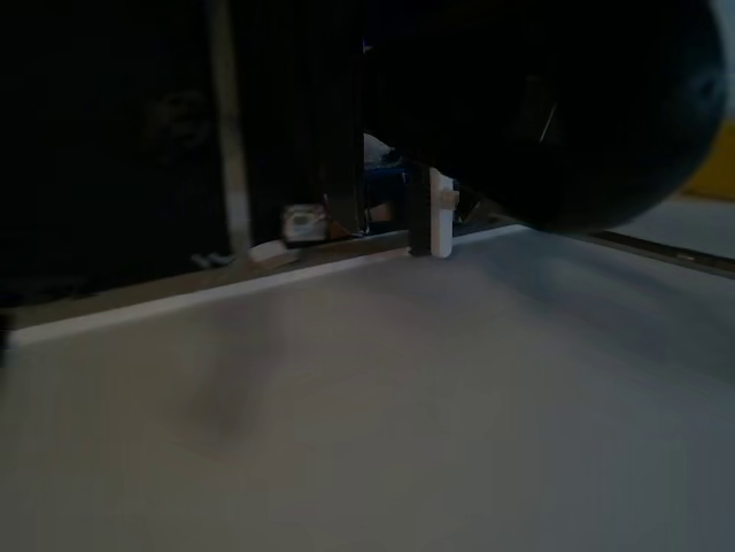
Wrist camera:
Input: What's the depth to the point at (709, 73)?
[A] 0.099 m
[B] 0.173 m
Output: [A]
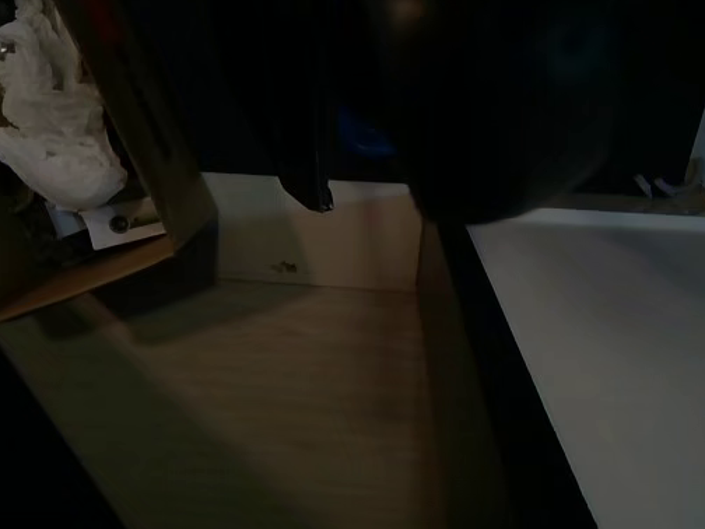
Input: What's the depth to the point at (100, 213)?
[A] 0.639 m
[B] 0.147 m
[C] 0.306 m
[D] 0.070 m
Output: [A]
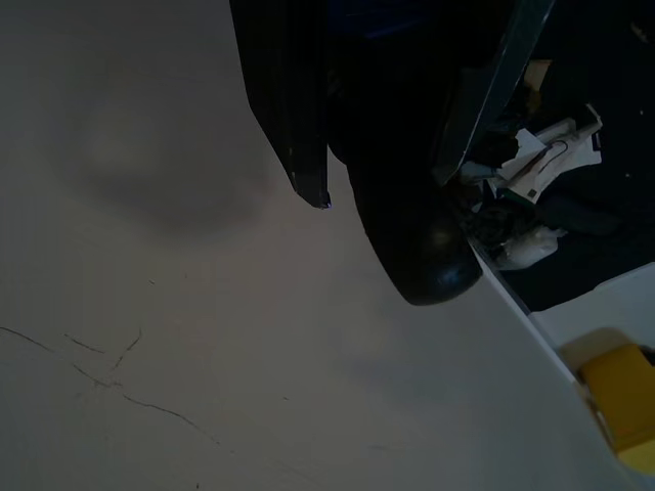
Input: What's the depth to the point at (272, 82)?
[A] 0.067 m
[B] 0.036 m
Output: [A]
